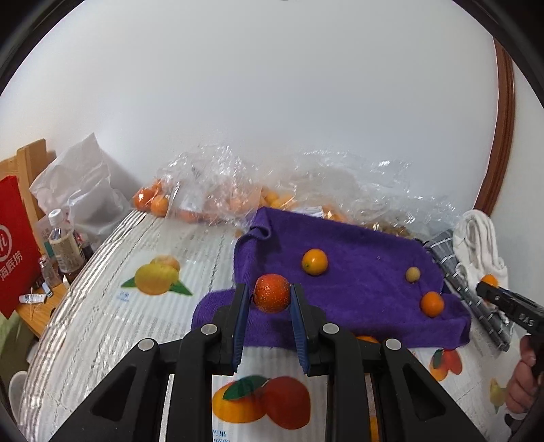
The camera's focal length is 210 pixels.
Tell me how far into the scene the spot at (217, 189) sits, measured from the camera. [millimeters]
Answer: 315 mm
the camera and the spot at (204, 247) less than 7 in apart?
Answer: No
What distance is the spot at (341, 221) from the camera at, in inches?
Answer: 13.9 in
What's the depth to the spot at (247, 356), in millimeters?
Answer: 169 mm
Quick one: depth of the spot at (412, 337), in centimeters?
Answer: 17.9 cm
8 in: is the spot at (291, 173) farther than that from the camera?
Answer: Yes
